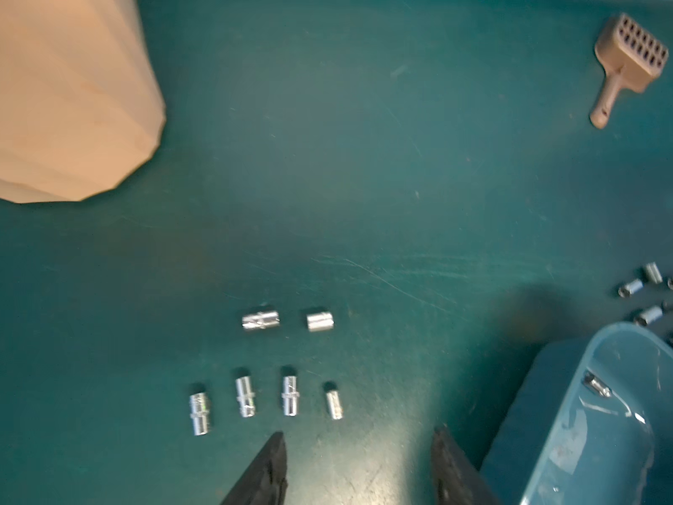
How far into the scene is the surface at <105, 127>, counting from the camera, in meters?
It's 0.192 m away.

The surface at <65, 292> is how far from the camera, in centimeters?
Roughly 21.1 cm.

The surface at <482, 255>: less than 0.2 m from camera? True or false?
False.

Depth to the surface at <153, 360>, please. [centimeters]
Looks like 20.6 cm.

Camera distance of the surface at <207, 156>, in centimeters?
Maybe 24.9 cm.

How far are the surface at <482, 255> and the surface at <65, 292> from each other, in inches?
About 13.1 in apart.

